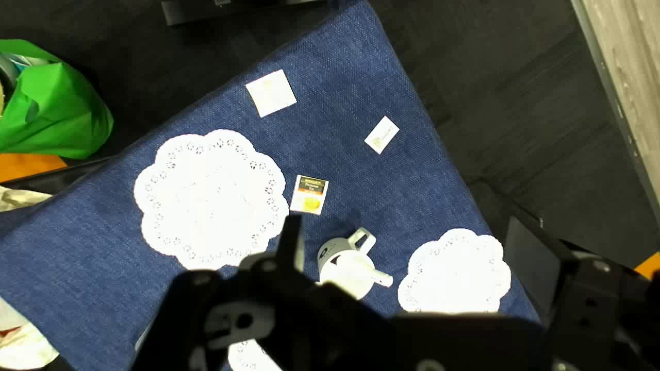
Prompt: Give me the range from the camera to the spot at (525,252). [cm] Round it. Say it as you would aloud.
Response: fourteen centimetres

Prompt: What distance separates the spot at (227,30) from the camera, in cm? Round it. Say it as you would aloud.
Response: one hundred twenty-eight centimetres

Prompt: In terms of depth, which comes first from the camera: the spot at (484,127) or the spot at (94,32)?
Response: the spot at (94,32)

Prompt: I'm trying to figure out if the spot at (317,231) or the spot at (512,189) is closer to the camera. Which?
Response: the spot at (317,231)

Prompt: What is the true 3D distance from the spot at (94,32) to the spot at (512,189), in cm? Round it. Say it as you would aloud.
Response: one hundred seventy-nine centimetres

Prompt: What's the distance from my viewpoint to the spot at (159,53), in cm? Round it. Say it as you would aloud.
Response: one hundred twenty-five centimetres

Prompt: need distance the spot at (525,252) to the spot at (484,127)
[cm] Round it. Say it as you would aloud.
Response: one hundred sixty-seven centimetres

